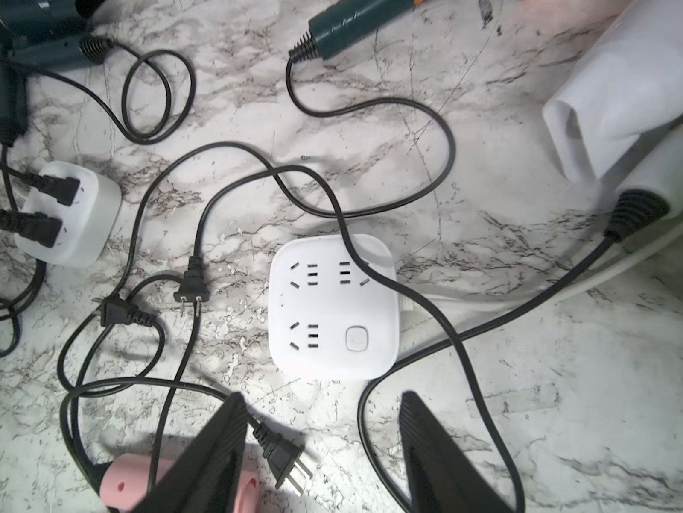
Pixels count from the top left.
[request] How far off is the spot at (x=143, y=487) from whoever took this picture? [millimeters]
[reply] 216
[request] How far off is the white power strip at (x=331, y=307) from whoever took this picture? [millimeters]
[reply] 214
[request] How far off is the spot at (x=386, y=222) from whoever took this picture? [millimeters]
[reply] 249
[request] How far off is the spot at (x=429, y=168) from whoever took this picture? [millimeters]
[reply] 250
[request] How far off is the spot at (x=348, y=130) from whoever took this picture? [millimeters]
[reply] 271
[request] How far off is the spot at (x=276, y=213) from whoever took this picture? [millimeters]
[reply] 270
